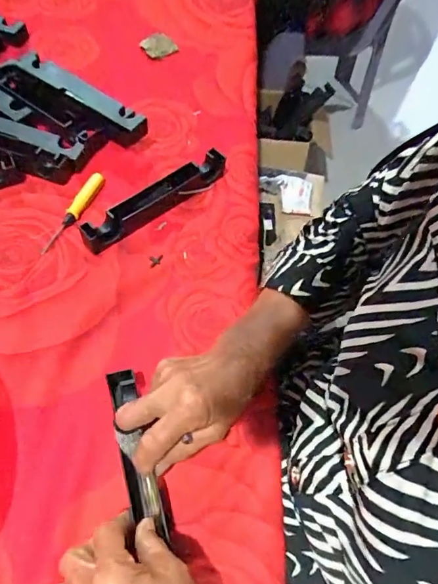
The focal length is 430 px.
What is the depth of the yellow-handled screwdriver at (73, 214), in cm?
48.8
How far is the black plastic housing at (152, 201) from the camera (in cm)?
49.5
